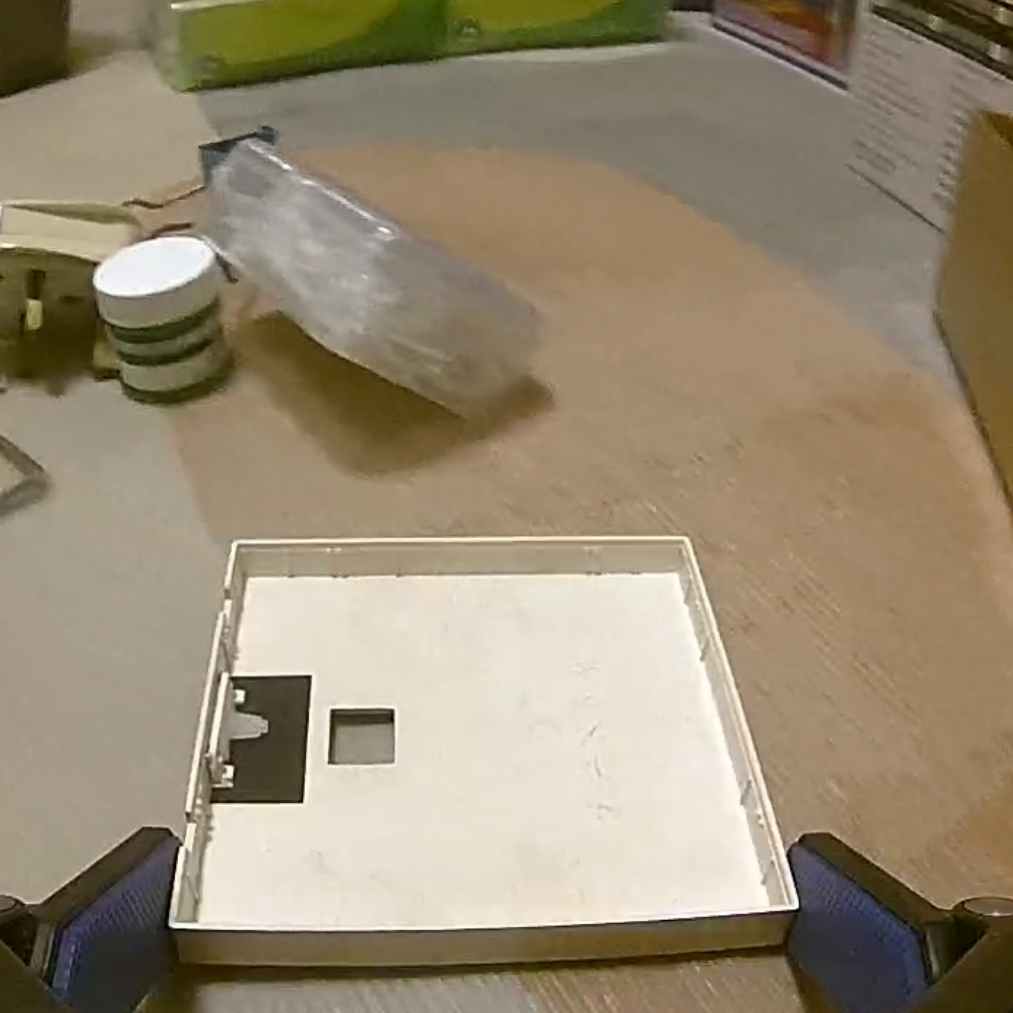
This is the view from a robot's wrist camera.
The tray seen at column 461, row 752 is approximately 8.2cm in width.
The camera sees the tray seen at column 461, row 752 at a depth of 15.6cm.
